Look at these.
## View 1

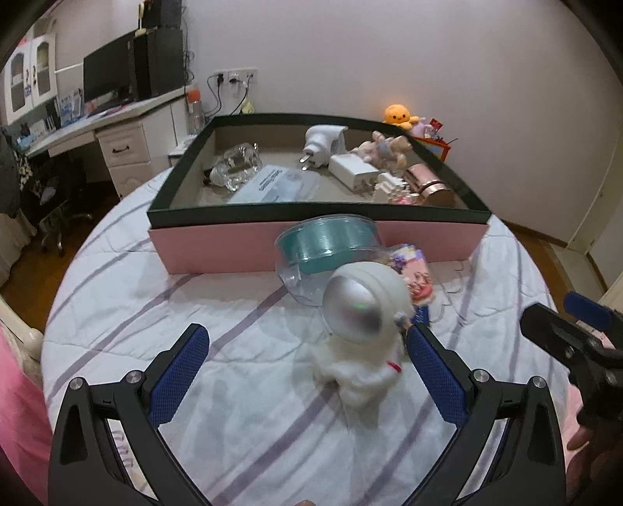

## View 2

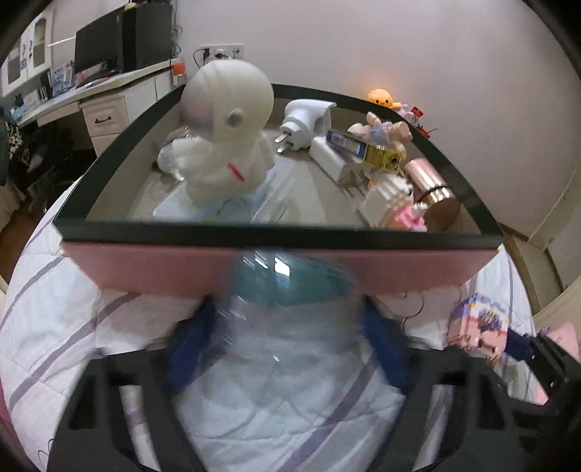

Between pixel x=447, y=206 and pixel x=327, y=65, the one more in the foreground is pixel x=447, y=206.
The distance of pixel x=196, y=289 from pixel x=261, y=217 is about 5.0 centimeters.
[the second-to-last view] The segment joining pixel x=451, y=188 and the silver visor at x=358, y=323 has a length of 21.1 centimeters.
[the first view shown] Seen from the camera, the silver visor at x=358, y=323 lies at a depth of 9.8 centimeters.
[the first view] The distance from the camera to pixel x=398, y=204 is 15.2 centimeters.
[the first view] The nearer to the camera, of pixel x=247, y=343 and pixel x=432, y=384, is pixel x=432, y=384.
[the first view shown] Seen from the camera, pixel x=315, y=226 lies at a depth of 14.4 centimeters.
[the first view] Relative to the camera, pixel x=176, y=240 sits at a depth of 14.7 centimeters.
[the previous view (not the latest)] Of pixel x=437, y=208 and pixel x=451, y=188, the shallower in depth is pixel x=437, y=208.
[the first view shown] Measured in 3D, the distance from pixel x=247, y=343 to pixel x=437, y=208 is 16.2 centimeters.
